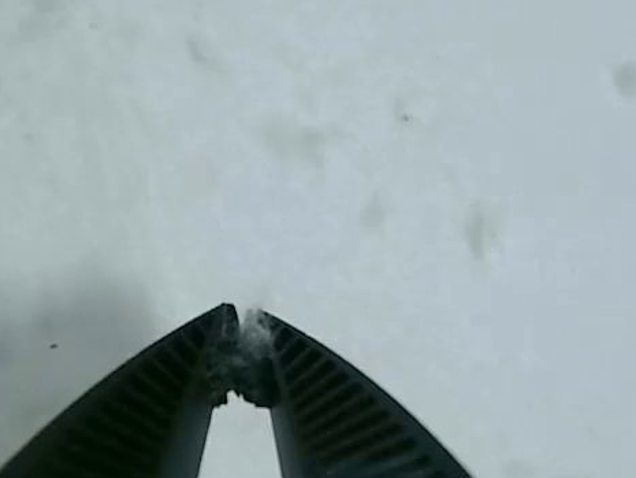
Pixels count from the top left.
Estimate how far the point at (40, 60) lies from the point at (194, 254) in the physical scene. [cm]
approx 5.3 centimeters

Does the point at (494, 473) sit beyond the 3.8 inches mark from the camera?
Yes

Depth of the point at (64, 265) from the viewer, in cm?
Depth: 12.4 centimeters.

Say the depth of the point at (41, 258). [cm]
The depth is 12.3 centimeters.

